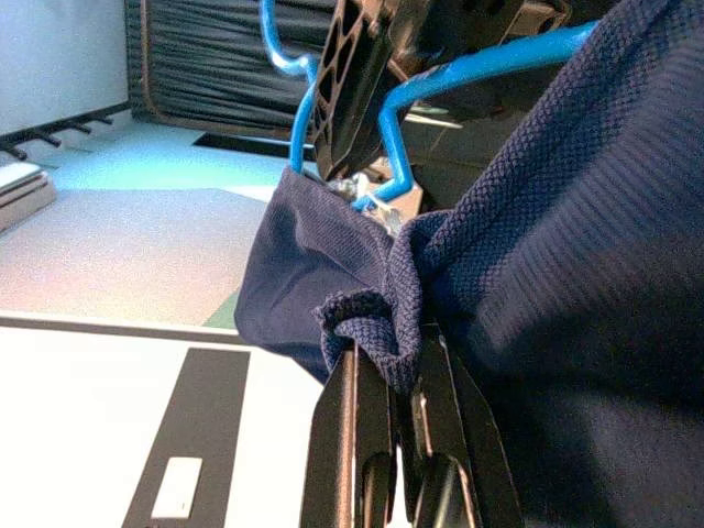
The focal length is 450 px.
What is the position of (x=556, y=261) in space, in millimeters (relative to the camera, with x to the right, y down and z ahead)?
(33, 0, 72)

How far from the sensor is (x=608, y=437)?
8.2 centimetres

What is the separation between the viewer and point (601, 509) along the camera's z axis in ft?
0.273

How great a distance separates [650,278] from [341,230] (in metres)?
0.081

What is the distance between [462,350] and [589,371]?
23 millimetres

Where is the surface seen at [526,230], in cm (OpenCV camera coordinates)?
(3.0, -0.6, 7.6)

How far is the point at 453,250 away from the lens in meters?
0.084

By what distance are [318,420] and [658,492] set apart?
2.46 inches

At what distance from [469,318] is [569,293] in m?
0.020

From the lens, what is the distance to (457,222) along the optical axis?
0.267ft

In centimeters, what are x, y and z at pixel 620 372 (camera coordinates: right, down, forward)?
(4.7, 1.9, 7.8)

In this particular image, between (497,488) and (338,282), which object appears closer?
(497,488)

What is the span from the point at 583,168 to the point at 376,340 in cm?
4.4

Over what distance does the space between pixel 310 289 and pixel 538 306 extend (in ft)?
0.278

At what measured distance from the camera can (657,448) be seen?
0.257ft

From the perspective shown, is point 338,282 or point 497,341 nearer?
point 497,341

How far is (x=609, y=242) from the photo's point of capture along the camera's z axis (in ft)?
0.217

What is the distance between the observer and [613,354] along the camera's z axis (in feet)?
0.249

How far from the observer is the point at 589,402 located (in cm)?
8.3

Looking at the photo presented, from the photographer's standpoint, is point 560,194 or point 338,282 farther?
point 338,282

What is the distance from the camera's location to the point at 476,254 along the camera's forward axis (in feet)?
0.274
